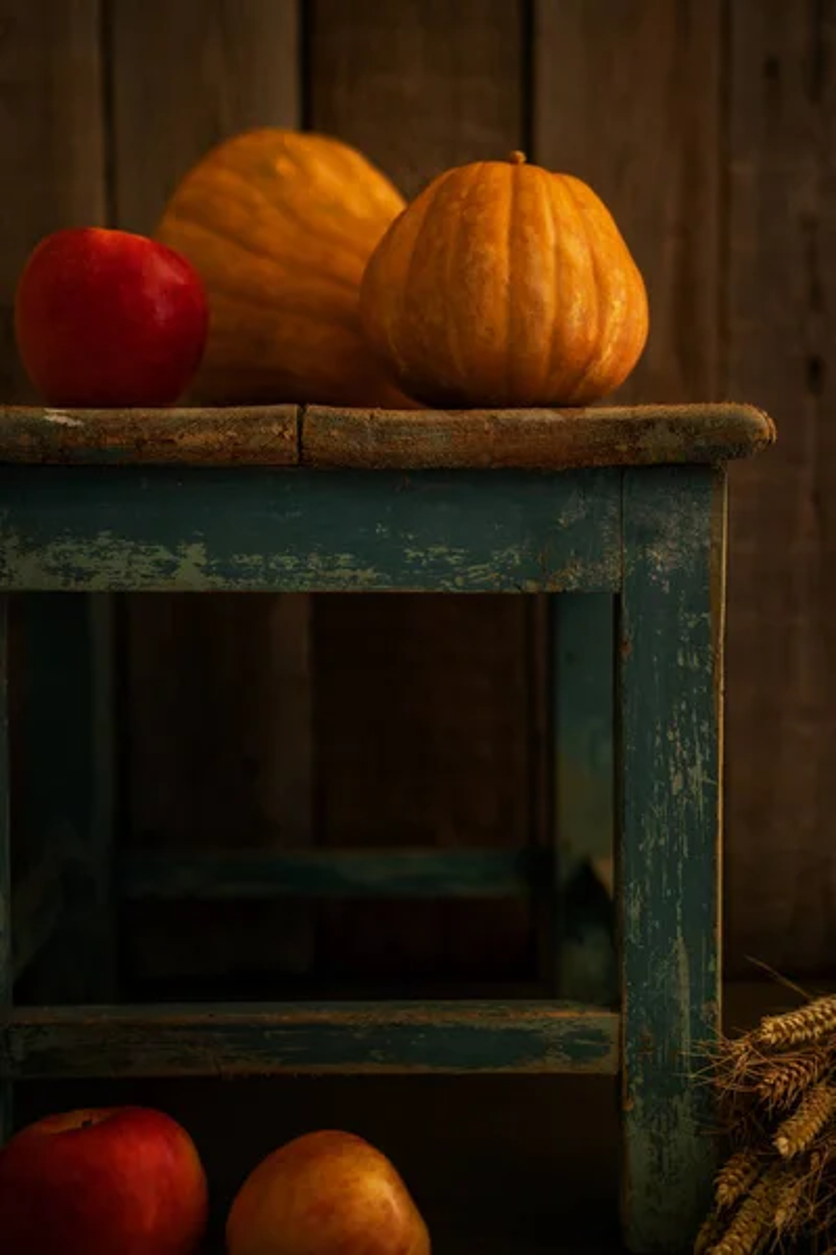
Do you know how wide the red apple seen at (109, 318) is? 8.0 cm.
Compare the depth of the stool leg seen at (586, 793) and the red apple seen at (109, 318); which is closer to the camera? The red apple.
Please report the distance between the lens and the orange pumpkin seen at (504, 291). 85.0 cm.
